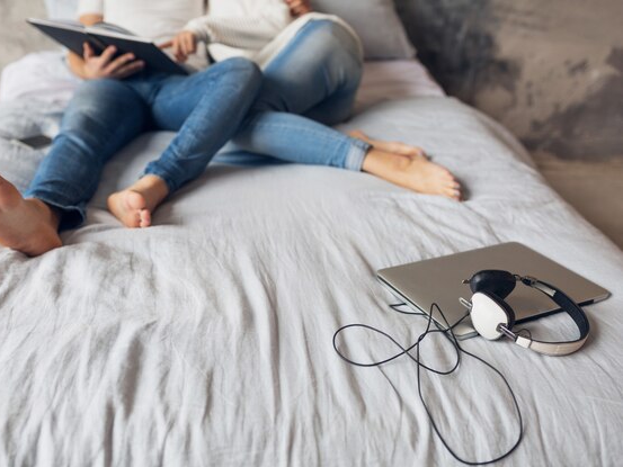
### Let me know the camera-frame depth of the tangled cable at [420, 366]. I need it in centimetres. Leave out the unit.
105.0

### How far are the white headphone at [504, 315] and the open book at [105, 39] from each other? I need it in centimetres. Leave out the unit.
117.1

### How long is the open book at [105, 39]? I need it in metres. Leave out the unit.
0.399

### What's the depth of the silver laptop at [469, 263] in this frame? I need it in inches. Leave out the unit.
50.1

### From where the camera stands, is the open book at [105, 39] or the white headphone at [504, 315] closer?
white headphone

